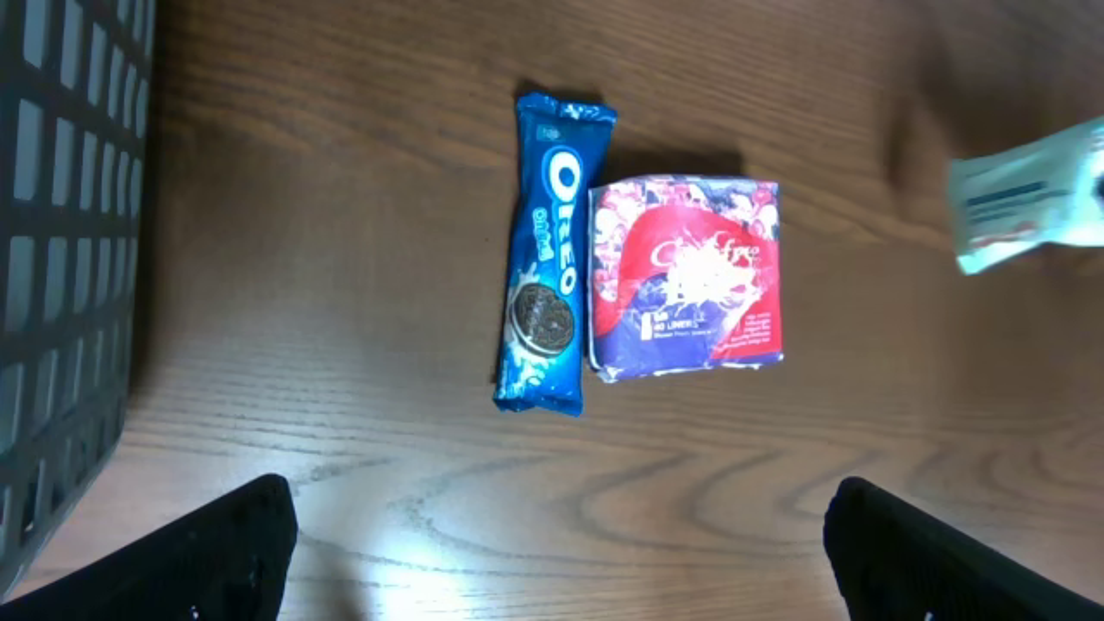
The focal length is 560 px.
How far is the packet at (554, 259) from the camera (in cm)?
34.8
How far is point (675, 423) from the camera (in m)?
0.417
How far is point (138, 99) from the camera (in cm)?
26.9
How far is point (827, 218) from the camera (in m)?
0.444
